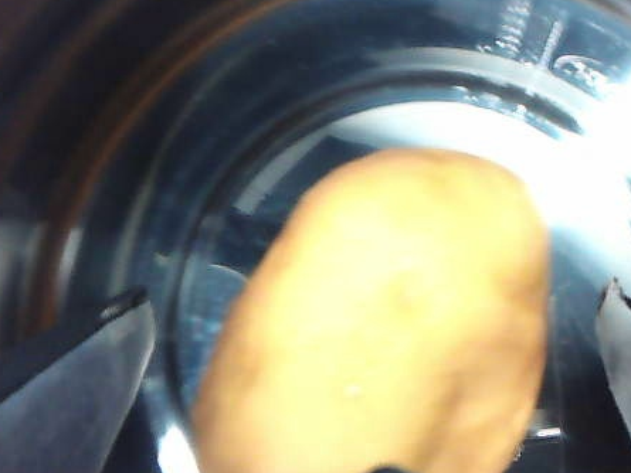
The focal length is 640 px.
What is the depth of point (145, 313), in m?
0.122
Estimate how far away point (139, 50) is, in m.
0.141
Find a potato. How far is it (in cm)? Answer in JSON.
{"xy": [383, 339], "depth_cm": 9.9}
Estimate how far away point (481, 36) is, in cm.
16.8
